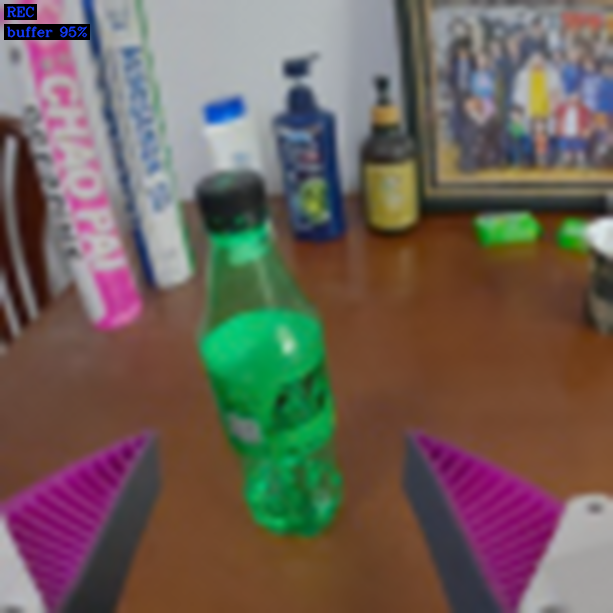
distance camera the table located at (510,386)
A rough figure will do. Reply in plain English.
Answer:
It's about 17 inches away.
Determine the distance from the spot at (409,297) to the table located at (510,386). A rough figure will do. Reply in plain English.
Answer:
Close to 7 inches.
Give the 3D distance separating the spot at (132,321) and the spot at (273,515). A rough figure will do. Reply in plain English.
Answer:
I'd say 13 inches.
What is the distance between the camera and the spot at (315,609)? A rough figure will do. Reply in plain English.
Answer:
11 inches from the camera.
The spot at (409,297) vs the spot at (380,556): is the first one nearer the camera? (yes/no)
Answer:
No
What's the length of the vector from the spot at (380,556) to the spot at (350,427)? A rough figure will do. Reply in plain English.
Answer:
5 inches or so.
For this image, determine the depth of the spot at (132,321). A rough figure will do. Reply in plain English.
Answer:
I'd say 23 inches.
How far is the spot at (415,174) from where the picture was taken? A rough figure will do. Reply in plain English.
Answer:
25 inches or so.
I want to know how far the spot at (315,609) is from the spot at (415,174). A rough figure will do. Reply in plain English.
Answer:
About 21 inches apart.
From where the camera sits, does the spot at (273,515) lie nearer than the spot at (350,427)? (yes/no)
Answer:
Yes
